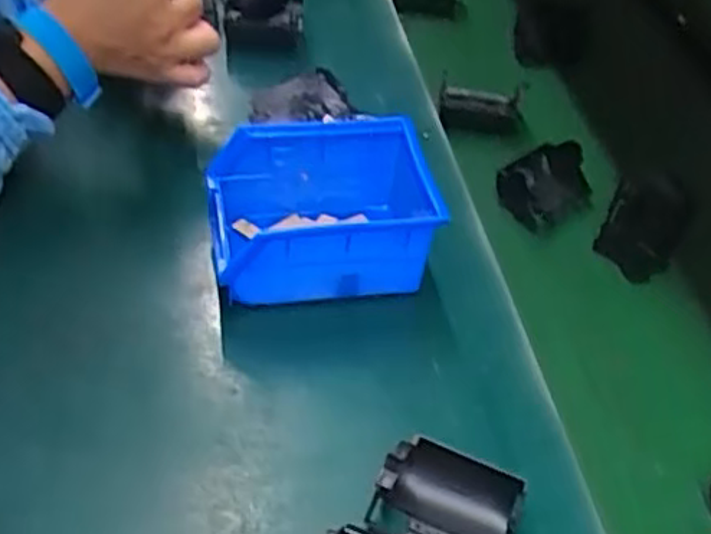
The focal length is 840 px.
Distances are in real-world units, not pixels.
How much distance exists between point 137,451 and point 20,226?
22.5 cm

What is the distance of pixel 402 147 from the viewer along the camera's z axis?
0.585 m

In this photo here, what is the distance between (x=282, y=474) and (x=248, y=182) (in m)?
0.225

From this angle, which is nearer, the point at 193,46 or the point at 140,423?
the point at 140,423

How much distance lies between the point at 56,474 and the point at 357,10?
52.6 cm

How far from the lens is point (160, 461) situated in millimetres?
450

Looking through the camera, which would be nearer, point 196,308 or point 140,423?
point 140,423

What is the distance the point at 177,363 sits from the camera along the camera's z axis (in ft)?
1.645

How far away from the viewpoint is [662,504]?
1.581ft

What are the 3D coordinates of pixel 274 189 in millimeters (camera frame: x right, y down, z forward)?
(-58, -55, 599)

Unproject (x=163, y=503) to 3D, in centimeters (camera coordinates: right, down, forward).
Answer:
(-10.1, 12.4, 43.2)

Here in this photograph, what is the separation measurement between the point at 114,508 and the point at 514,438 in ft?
0.740

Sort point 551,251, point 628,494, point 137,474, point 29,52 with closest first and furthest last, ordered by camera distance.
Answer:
point 137,474 < point 628,494 < point 29,52 < point 551,251

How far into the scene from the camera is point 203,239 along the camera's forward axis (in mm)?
595

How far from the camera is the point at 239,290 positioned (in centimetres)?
52.7

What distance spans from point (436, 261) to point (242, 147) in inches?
6.06

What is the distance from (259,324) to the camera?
0.532 meters

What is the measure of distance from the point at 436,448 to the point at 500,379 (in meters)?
0.088

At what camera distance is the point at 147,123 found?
0.735 meters

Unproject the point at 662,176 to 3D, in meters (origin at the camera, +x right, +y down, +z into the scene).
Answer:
(0.226, -0.066, 0.632)

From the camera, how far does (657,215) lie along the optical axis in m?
0.608

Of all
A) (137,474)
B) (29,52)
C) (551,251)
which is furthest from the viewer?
(551,251)
